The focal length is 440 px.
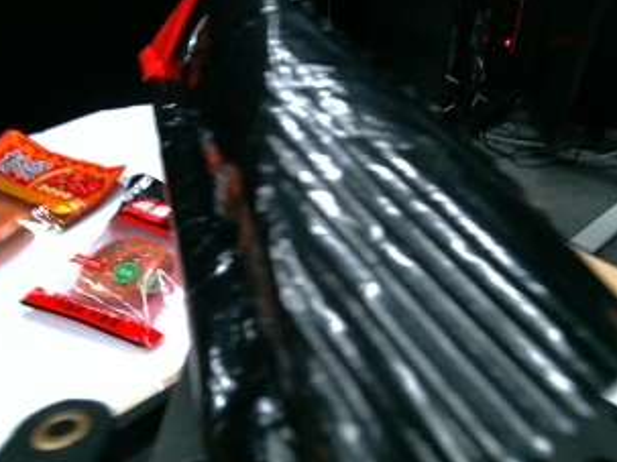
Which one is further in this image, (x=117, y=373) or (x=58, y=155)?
(x=58, y=155)

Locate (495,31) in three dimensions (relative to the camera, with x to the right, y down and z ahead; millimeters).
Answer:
(748, -798, 1776)

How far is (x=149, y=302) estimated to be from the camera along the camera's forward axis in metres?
0.30

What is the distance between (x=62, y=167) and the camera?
452 mm

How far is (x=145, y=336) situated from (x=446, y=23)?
144.0 centimetres

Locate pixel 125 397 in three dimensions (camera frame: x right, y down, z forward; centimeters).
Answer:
(-10.5, 9.6, 25.1)

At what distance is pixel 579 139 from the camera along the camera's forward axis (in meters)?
1.76

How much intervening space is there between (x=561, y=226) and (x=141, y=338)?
1.43 metres

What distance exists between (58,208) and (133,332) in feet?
0.58

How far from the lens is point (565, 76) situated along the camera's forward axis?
143.9 centimetres

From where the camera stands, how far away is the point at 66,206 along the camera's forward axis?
1.280ft

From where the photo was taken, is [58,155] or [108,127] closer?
[58,155]

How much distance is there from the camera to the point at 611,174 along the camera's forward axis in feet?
5.24

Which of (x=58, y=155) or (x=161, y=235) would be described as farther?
(x=58, y=155)

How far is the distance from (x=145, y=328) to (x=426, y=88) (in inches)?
57.76

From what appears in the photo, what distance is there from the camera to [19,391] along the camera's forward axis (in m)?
0.26

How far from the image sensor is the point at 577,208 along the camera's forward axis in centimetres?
145.0

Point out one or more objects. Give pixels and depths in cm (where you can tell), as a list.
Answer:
- glossy pouch (361,245)
- small black-and-red sweet packet (117,275): 30.2 cm
